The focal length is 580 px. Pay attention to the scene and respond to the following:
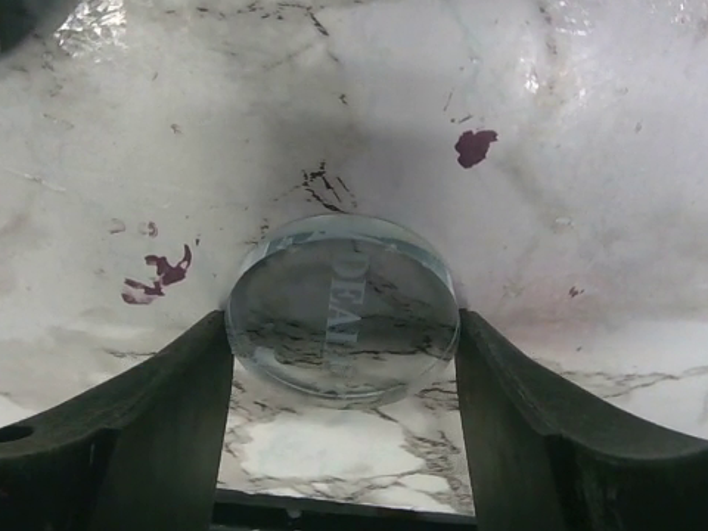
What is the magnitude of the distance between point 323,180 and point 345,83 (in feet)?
0.074

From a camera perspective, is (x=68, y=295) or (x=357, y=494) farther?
(x=357, y=494)

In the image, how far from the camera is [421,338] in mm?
150

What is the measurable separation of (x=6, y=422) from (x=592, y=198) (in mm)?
181

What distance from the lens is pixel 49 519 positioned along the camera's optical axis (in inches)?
2.41

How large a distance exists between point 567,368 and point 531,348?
0.045 ft

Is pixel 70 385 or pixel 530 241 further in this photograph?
pixel 70 385

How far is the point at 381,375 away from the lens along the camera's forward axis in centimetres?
15.8

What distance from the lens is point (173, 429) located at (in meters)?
0.097

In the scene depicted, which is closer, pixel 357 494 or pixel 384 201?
pixel 384 201

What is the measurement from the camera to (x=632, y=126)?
118 millimetres

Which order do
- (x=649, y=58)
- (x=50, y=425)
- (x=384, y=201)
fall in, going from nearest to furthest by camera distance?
(x=50, y=425) → (x=649, y=58) → (x=384, y=201)

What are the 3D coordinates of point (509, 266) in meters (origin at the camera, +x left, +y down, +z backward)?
(-0.038, 0.000, -0.141)

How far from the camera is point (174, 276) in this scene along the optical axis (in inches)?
5.70

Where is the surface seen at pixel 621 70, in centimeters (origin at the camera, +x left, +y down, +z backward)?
(-5.3, -3.9, -11.1)

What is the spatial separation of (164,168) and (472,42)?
0.229ft

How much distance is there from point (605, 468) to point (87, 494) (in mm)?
57

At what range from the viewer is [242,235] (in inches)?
5.38

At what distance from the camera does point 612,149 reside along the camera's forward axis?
12.1 cm

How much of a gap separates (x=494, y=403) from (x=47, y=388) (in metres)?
0.136

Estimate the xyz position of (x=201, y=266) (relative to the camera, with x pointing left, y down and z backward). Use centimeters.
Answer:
(3.7, 0.0, -14.3)

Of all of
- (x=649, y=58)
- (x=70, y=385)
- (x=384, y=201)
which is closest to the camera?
(x=649, y=58)

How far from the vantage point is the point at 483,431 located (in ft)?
0.353
